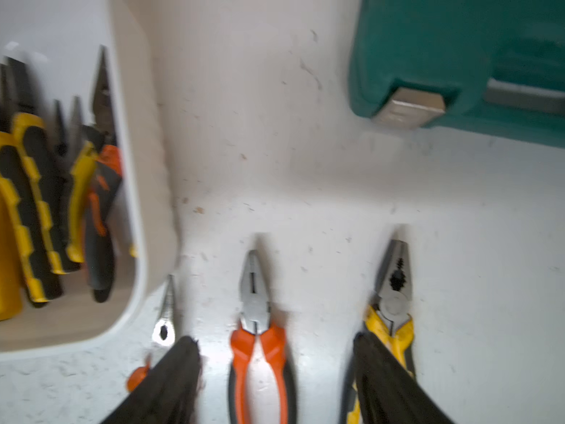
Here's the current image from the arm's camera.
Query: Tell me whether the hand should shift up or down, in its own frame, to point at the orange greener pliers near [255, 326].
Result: down
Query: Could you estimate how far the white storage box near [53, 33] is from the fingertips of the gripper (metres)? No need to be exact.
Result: 0.29
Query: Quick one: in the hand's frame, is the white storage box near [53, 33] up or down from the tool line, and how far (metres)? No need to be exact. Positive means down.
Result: -0.12
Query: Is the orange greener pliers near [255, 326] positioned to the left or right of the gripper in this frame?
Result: left
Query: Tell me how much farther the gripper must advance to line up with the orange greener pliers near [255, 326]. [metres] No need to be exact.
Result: 0.07
